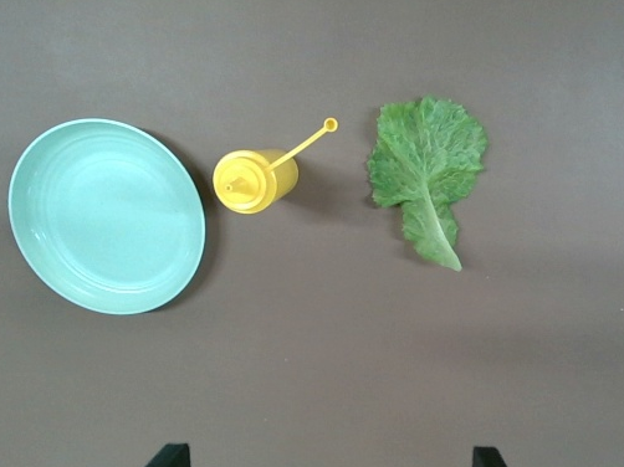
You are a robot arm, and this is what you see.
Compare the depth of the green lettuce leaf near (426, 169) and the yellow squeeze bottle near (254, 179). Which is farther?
the green lettuce leaf
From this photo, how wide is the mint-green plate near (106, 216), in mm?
202 mm
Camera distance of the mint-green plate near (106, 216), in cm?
49.8 cm
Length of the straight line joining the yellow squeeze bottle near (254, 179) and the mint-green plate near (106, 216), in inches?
9.6 in
